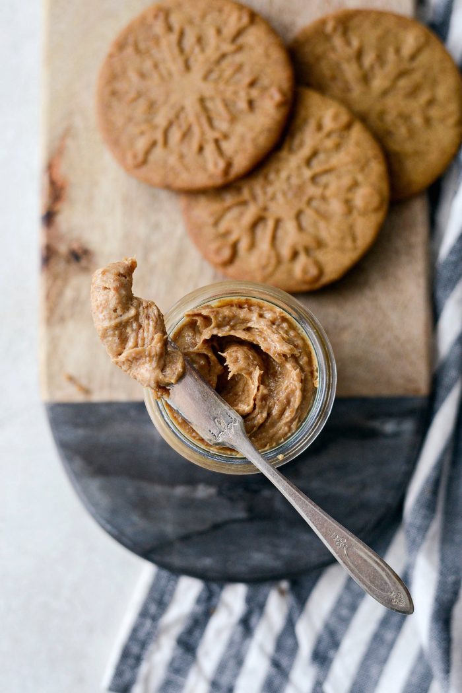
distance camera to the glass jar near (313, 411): 36.1 cm
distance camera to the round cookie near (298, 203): 40.4 cm
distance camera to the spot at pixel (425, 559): 41.7 cm
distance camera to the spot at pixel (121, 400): 41.3 cm
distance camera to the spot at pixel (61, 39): 41.7 cm
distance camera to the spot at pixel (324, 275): 40.3 cm
